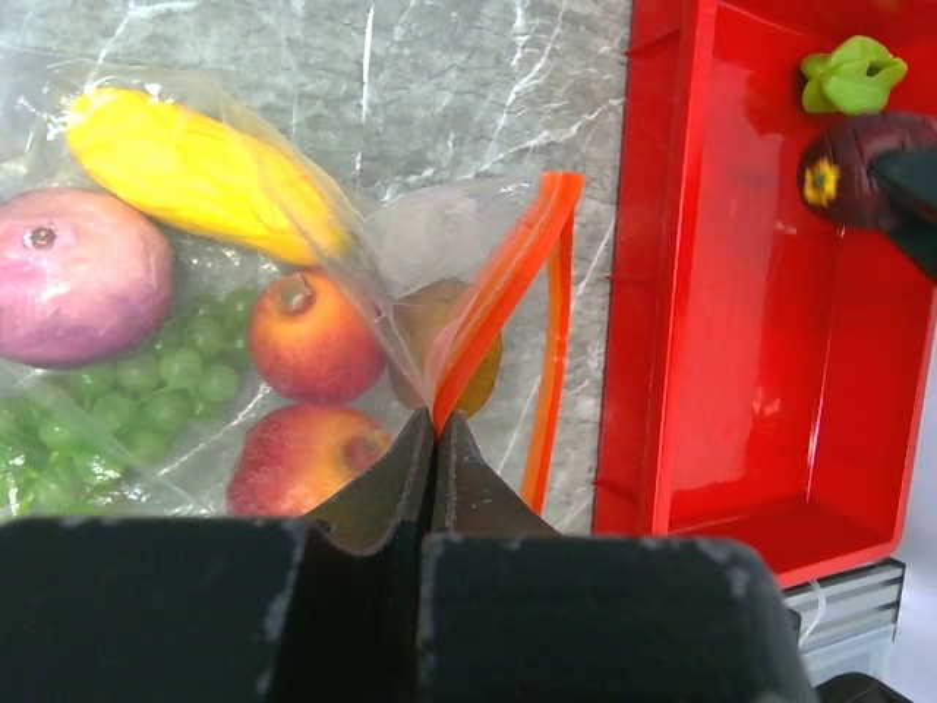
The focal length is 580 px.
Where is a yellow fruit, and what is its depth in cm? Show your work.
Position in the image: (183, 167)
Endpoints: (186, 229), (229, 127)
Span in the image = sqrt((229 - 186)^2 + (229 - 127)^2) = 111 px
True span ≈ 4.8 cm
Distance from the camera = focal length * true span / span in the image = 580 * 4.8 / 111 = 25.1 cm
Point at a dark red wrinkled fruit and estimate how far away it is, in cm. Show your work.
Position in the image: (857, 201)
Endpoints: (858, 226), (872, 115)
Span in the image = sqrt((872 - 858)^2 + (226 - 115)^2) = 112 px
True span ≈ 5.6 cm
Distance from the camera = focal length * true span / span in the image = 580 * 5.6 / 112 = 29.0 cm
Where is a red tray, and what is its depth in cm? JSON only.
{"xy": [769, 330], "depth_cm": 47.9}
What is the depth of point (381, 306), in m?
0.263
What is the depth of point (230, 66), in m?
0.278
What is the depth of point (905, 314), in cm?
46.3
